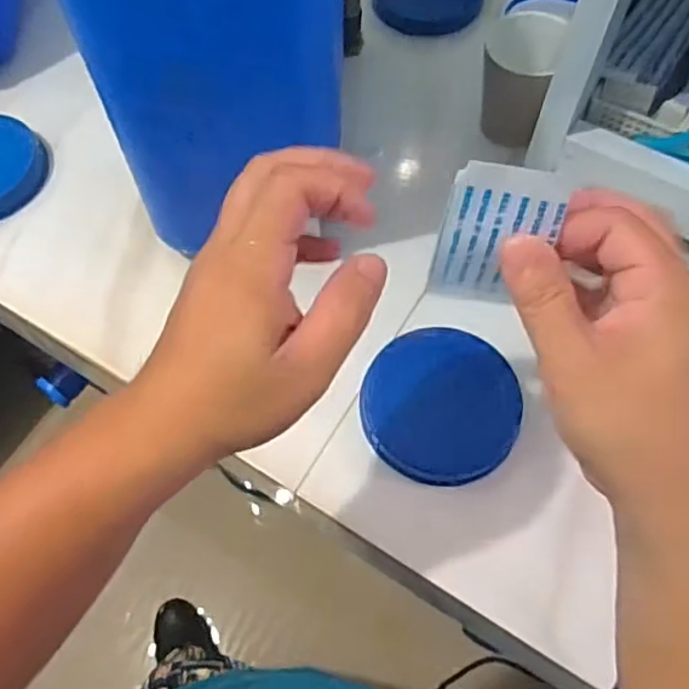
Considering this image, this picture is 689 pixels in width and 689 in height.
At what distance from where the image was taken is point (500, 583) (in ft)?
1.632

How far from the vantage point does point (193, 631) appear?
126.4cm

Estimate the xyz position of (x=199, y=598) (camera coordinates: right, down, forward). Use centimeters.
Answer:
(-34.6, 60.1, 164.4)

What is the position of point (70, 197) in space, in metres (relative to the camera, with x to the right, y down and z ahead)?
(-0.266, -0.142, 0.648)

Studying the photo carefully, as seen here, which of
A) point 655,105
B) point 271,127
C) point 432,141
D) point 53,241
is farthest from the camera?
point 432,141

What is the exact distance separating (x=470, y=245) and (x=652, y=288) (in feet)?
0.254

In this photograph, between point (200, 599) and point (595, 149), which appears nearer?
point (595, 149)

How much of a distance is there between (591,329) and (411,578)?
293mm

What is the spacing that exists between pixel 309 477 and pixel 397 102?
412mm

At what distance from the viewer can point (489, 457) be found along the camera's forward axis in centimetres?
52.1

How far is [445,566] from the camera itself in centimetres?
50.6

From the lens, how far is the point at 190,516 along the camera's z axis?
1670 mm

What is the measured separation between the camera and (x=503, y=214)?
302mm

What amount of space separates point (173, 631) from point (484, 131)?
1034 mm

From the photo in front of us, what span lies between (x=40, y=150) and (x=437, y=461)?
48.4 cm

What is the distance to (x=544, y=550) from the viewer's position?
0.495 meters

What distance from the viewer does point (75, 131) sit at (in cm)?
67.8

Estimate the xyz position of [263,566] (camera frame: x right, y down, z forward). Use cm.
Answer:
(-19.4, 52.6, 165.5)

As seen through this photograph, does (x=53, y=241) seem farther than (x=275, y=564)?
No

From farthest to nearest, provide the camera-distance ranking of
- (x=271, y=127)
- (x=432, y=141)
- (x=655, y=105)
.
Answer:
(x=432, y=141), (x=655, y=105), (x=271, y=127)

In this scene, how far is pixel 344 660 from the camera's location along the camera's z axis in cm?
157.1

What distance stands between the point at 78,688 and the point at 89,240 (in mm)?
1312

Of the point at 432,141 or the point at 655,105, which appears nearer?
the point at 655,105
